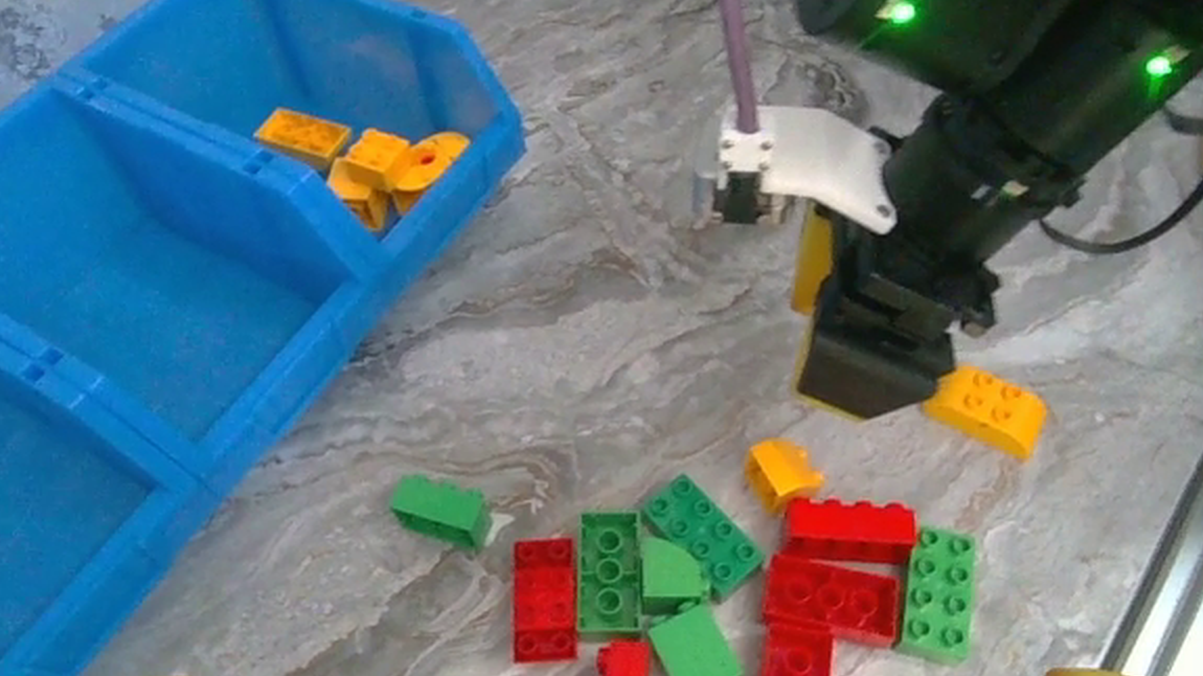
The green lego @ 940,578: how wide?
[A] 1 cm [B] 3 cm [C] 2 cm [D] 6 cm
B
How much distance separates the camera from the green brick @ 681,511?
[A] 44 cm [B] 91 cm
A
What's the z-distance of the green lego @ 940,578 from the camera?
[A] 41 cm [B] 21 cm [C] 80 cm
A
